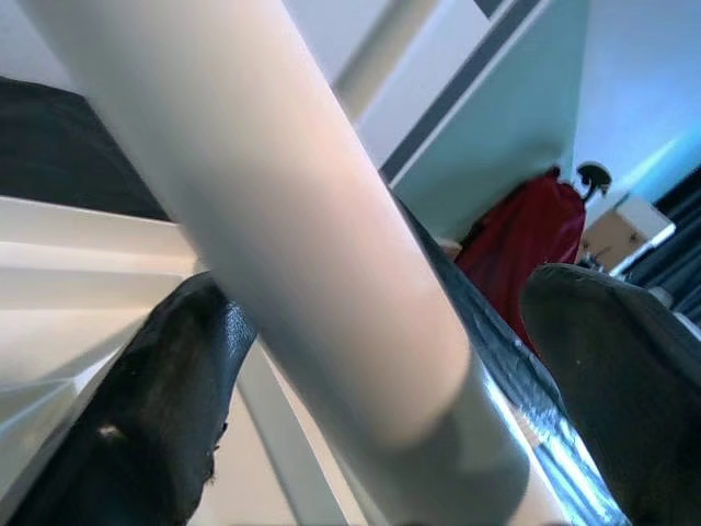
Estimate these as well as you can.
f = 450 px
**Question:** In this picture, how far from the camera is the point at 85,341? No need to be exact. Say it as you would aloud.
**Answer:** twenty-three centimetres

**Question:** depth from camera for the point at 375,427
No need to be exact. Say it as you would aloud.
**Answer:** seven centimetres

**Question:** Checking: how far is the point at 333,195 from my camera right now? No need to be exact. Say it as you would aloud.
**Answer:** seven centimetres

